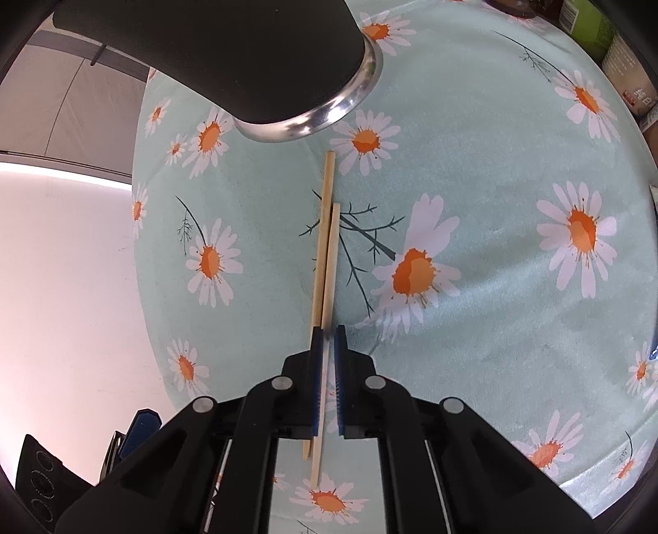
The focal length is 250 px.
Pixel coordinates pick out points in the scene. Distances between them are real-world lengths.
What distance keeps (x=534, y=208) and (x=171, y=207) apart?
263 mm

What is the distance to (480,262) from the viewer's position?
0.103 meters

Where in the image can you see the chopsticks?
(324, 246)

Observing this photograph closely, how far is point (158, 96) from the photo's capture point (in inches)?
9.11

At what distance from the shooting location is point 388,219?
0.120 m

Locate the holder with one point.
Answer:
(226, 54)

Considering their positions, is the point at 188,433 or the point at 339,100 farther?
the point at 339,100

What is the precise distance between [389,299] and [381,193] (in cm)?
5.3

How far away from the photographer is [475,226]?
0.338 ft

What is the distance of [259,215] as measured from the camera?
0.151m

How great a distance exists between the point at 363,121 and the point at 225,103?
8.2 centimetres

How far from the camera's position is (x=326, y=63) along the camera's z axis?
9.8cm

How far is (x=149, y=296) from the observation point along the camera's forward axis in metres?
0.208

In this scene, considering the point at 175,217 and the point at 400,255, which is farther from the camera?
the point at 175,217

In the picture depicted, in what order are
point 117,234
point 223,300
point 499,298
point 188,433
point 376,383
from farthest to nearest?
1. point 117,234
2. point 223,300
3. point 499,298
4. point 376,383
5. point 188,433

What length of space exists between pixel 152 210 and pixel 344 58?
0.724 feet

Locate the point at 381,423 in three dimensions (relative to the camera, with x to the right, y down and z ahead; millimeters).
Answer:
(17, 45, 65)

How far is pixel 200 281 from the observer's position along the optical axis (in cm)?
17.3

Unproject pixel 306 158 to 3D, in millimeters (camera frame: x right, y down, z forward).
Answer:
(-12, -67, 138)
